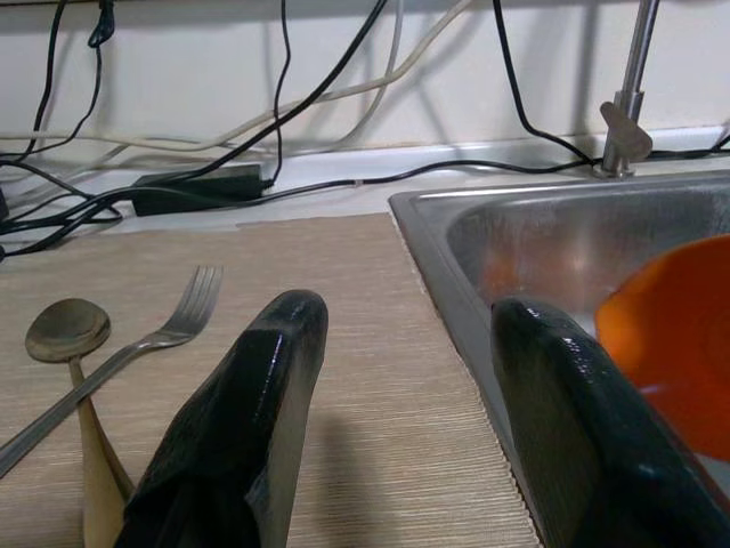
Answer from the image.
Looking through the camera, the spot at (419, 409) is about 19.8 cm away.
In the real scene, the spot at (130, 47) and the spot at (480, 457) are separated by 50.9 cm, point to point.
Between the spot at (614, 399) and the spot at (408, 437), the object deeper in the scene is the spot at (408, 437).
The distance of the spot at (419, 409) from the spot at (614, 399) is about 14.1 cm.
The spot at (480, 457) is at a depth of 17.1 cm.
